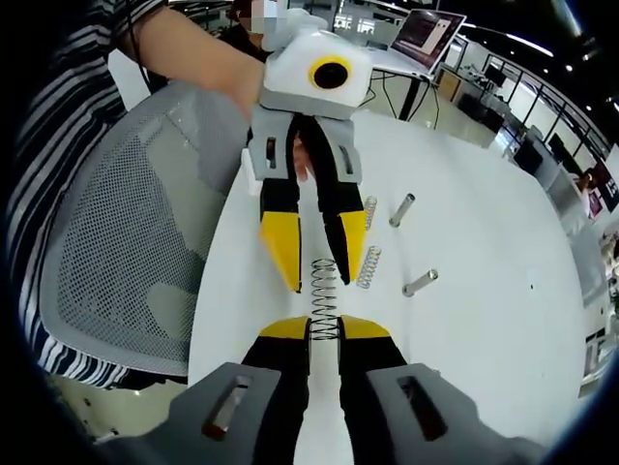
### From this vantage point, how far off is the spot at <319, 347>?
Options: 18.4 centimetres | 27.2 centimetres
18.4 centimetres

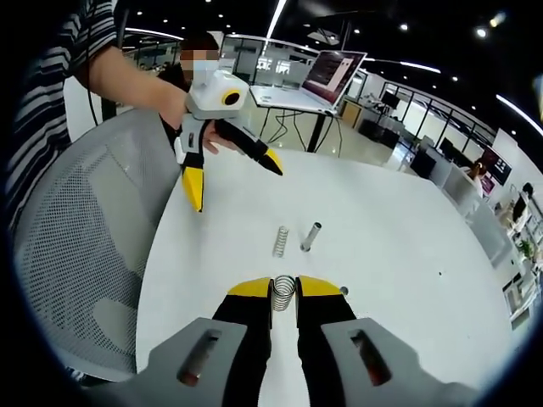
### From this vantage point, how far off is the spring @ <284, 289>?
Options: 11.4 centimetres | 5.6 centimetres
11.4 centimetres

